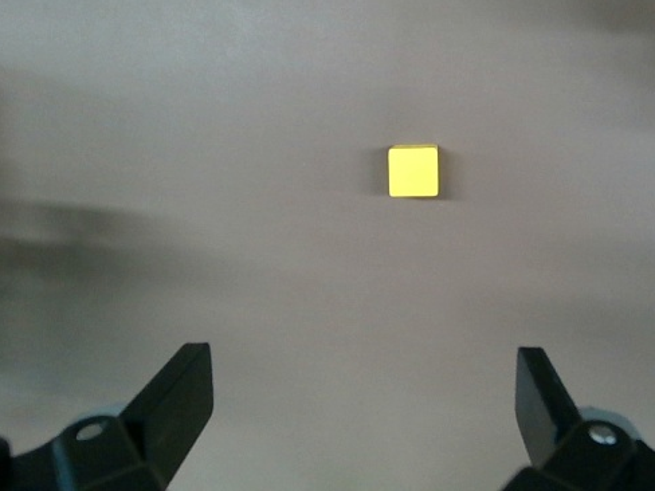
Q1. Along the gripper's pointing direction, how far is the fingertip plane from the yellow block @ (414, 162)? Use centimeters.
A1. I'd say 37.2 centimeters.

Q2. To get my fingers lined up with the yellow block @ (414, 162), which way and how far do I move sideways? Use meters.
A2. Approximately 0.025 meters to the right.

